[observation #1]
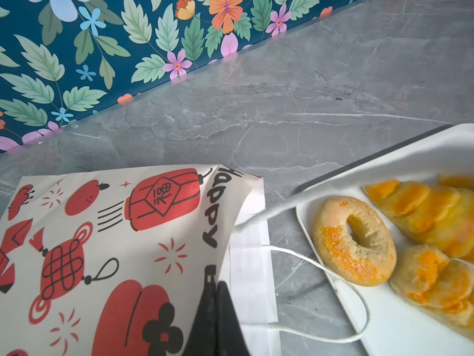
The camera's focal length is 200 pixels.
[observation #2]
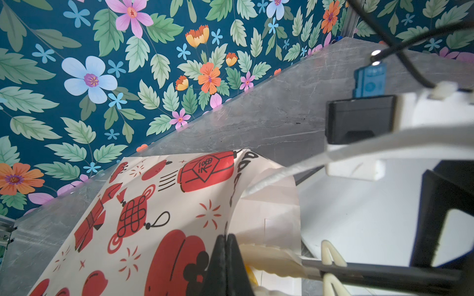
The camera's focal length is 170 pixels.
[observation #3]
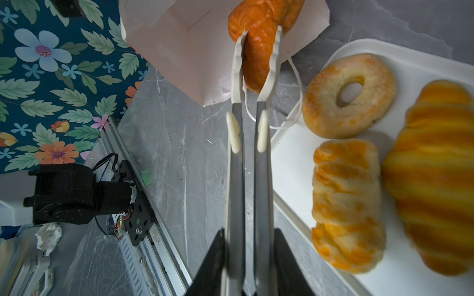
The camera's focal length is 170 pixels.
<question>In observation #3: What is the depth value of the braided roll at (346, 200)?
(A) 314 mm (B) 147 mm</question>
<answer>B</answer>
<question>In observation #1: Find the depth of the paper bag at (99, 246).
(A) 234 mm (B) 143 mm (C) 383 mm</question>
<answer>B</answer>
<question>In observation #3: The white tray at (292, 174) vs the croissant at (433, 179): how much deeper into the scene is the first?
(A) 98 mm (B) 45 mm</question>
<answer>A</answer>
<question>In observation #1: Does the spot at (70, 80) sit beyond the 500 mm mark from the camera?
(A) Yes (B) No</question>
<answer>B</answer>
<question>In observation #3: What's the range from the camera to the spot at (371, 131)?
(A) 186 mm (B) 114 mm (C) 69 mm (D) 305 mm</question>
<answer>A</answer>
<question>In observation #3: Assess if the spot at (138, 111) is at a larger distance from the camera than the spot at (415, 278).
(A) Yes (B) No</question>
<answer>A</answer>
